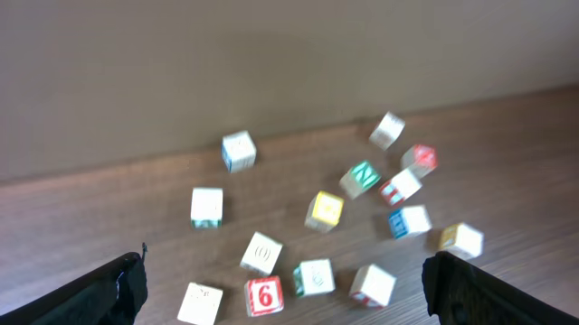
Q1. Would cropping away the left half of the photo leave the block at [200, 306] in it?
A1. no

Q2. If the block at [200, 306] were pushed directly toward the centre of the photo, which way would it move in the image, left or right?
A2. right

